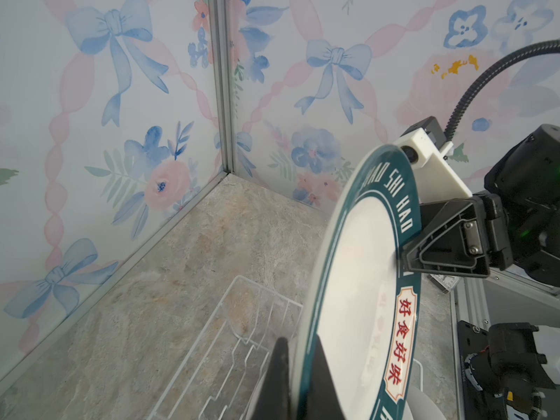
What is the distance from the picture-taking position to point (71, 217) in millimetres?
429

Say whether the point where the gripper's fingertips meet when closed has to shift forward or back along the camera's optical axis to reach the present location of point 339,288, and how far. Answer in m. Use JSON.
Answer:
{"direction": "forward", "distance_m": 0.034}

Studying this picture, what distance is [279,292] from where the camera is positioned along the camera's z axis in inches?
20.82

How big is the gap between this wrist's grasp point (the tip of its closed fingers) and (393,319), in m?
0.14

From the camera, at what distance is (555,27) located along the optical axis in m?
0.35

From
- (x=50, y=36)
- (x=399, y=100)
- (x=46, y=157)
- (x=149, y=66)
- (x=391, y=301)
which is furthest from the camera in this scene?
(x=399, y=100)

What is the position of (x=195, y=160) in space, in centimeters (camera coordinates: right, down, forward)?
(-23.6, -12.9, 67.8)

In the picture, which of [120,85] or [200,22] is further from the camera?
[200,22]

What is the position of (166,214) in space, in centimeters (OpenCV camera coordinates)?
(-29.9, 1.1, 64.0)

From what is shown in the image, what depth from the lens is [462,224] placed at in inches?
7.80

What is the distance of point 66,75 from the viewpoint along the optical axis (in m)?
0.36

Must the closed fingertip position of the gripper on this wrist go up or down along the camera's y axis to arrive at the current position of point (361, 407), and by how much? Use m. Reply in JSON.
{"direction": "down", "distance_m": 0.069}

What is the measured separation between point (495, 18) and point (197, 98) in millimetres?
605

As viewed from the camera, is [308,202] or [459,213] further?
[308,202]

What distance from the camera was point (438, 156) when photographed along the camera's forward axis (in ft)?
0.67

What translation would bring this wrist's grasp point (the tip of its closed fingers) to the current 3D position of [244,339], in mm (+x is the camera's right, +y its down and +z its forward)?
(-73, 182, 365)

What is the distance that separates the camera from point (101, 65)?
1.302ft

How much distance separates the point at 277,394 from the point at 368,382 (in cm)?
13.4

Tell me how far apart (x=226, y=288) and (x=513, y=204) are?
19.32 inches

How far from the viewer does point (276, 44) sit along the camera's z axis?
55.1cm

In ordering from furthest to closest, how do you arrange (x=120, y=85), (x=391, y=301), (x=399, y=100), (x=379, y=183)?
(x=399, y=100) → (x=120, y=85) → (x=391, y=301) → (x=379, y=183)

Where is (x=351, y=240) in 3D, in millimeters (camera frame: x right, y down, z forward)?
(41, 17, 133)

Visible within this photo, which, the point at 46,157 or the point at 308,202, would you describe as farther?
the point at 308,202

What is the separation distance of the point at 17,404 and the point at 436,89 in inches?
34.47

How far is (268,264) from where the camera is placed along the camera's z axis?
0.57 meters

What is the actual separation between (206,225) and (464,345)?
650 millimetres

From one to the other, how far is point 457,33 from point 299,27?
29.8 centimetres
